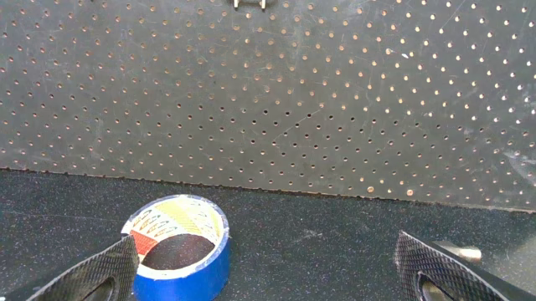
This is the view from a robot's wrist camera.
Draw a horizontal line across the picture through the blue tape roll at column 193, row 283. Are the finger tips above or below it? The finger tips appear above the blue tape roll at column 193, row 283 in the picture.
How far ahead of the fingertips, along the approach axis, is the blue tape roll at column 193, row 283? Roughly 2.4 in ahead of the tips.
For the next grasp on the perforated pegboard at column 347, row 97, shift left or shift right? For the perforated pegboard at column 347, row 97, it's right.
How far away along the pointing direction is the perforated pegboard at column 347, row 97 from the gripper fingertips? 9.1 in or so.
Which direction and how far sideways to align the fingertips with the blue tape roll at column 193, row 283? Approximately 2.2 in to the left.
